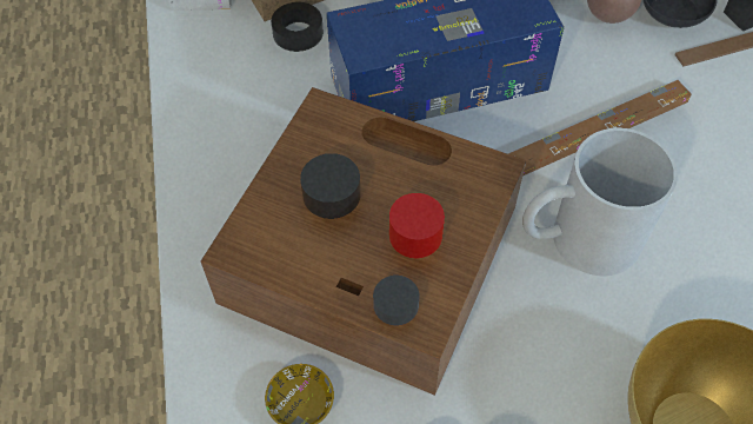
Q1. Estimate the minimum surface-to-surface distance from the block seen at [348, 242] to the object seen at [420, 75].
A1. Roughly 1.5 centimetres.

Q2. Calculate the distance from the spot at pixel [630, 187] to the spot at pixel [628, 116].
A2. Roughly 10.9 centimetres.

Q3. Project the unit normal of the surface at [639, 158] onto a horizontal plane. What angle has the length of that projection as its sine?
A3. Roughly 90 degrees.

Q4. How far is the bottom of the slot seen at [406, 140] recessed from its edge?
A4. Roughly 1.7 centimetres.

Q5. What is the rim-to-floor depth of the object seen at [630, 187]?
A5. Roughly 10.2 centimetres.

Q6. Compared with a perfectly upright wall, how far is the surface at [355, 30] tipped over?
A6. Roughly 90 degrees.

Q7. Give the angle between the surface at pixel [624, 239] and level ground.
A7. Roughly 90 degrees.

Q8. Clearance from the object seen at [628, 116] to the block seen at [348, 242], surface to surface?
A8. Roughly 2.8 centimetres.

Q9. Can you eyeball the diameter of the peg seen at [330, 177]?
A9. Roughly 4.8 centimetres.

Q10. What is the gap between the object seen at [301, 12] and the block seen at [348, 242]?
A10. Roughly 11.8 centimetres.

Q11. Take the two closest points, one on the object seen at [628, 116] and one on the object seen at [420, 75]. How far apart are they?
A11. Roughly 5.6 centimetres.

